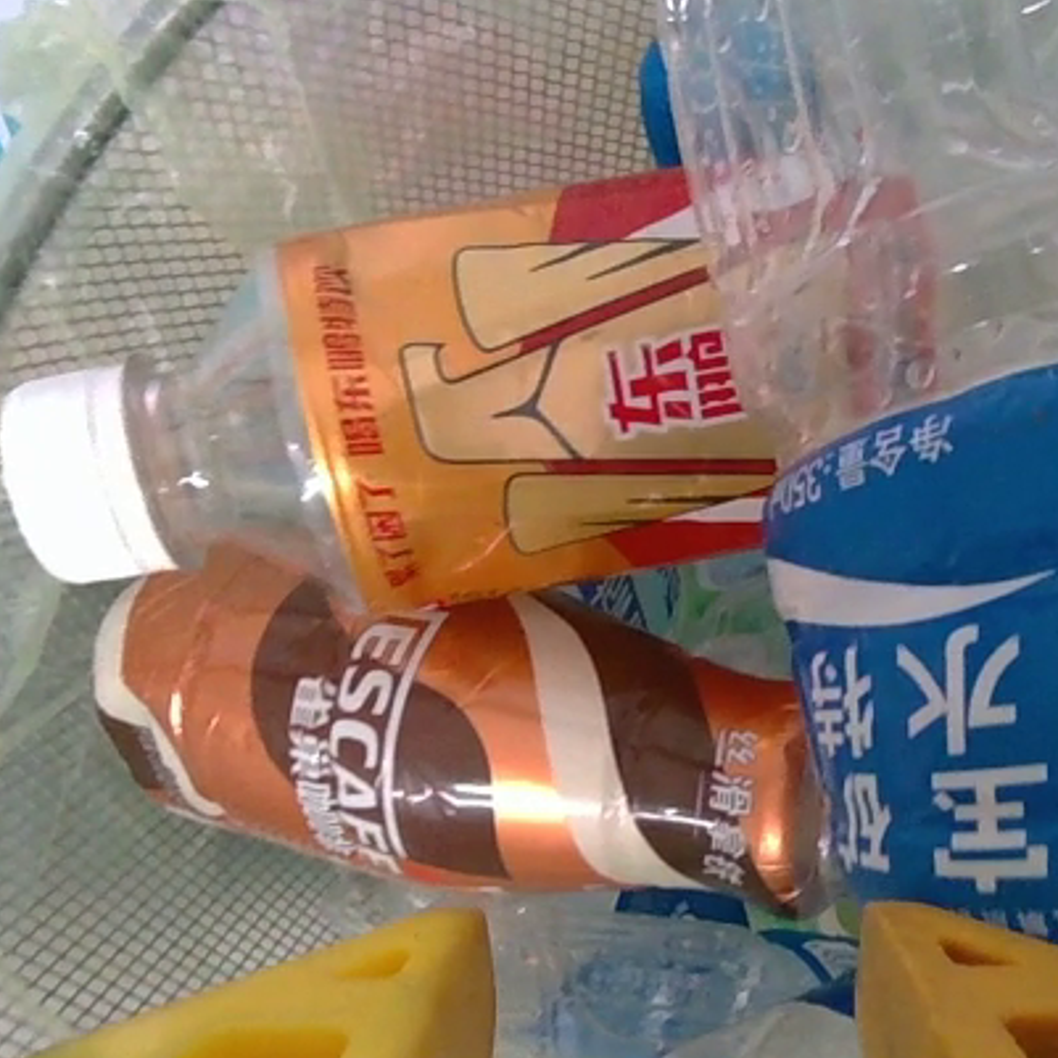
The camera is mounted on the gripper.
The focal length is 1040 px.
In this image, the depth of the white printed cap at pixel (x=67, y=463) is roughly 0.140 m.
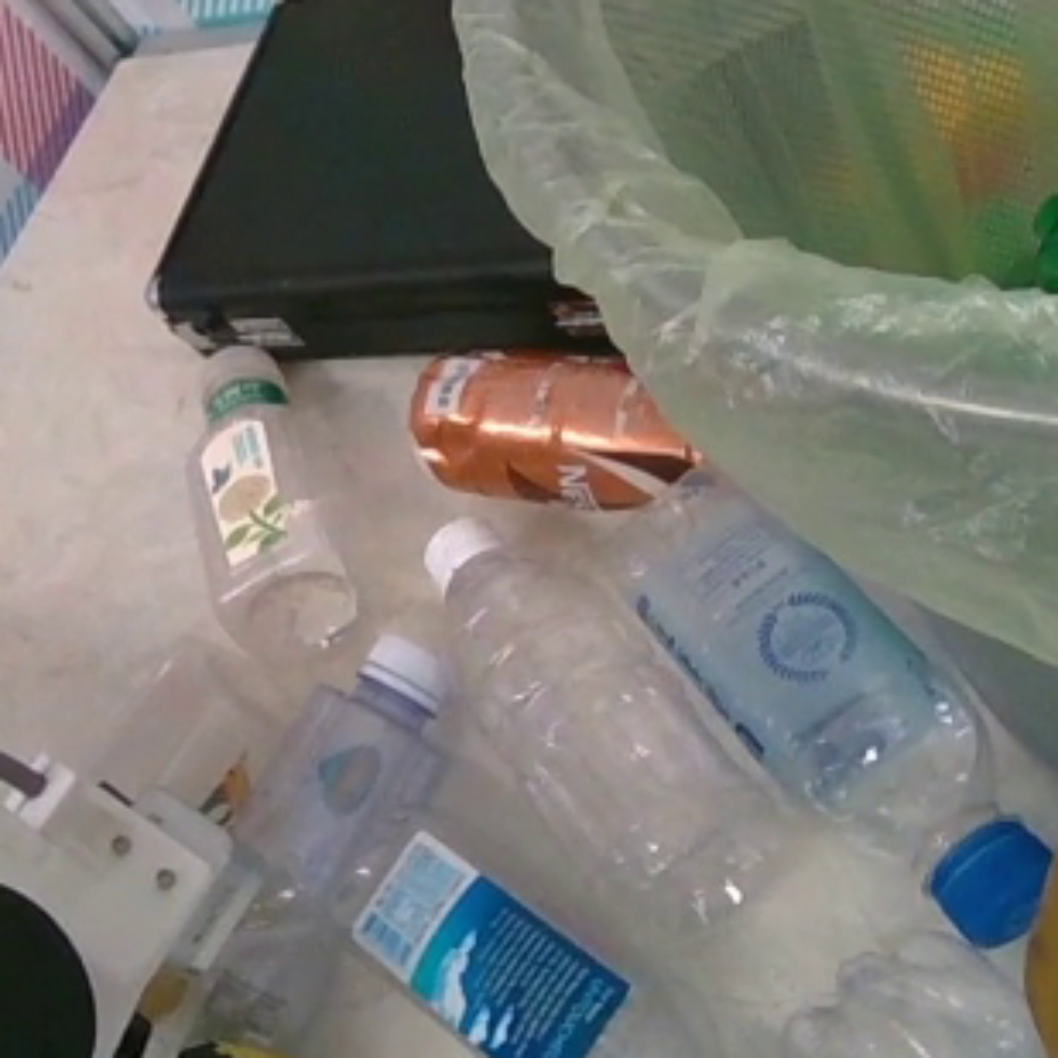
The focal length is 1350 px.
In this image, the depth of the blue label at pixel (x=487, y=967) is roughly 0.393 m.
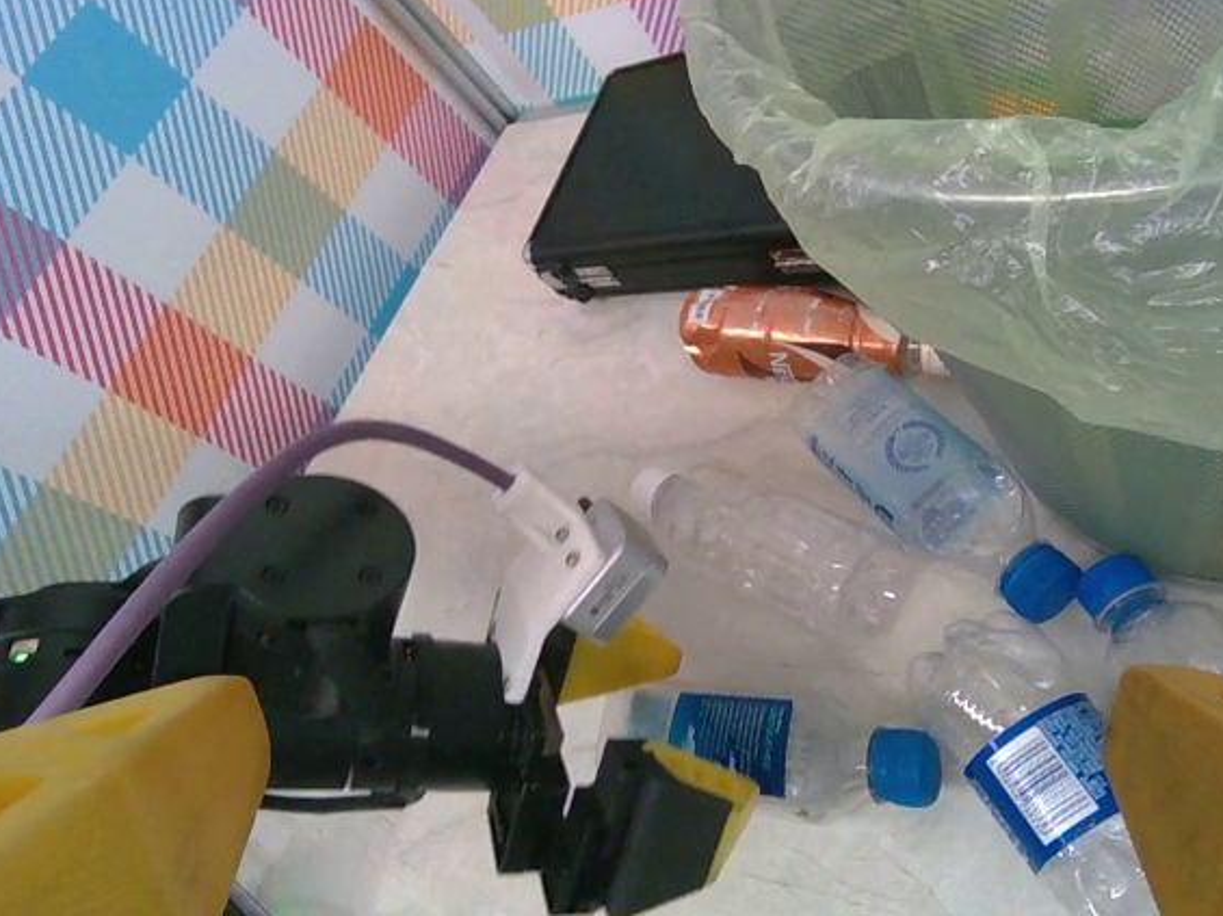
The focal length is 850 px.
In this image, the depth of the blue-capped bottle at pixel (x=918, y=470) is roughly 0.394 m.
